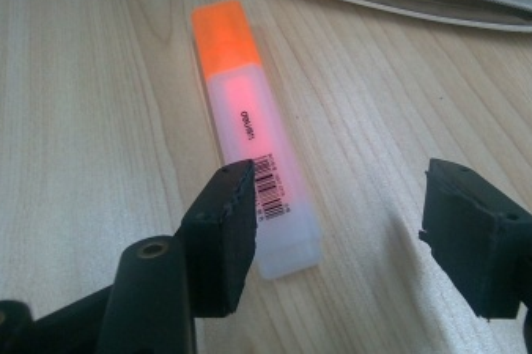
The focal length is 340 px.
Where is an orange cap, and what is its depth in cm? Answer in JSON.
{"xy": [222, 33], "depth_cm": 14.7}
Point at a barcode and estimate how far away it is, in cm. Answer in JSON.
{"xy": [266, 177], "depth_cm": 12.0}
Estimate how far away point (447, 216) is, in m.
0.08
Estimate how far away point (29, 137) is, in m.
0.15
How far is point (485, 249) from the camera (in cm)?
7.0
